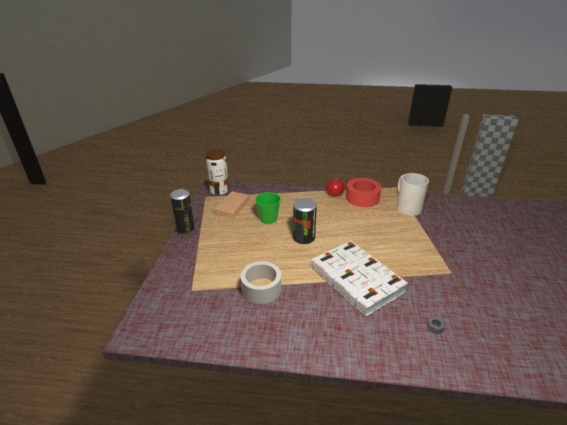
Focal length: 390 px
> Given pixel (398, 208) and the book at (358, 277), return the one closer to the camera.
Of pixel (398, 208) and the book at (358, 277), the one in front from the camera's view is the book at (358, 277).
> Say the depth of pixel (451, 171). No need to be exact.
From where the picture was taken, pixel (451, 171) is about 268 cm away.
> What's the distance to the can at (182, 212) from the camera position? No need to be exact.
Looking through the camera, the can at (182, 212) is about 111 cm away.
> pixel (300, 220) further than 80 cm from cam
Yes or no?
Yes.
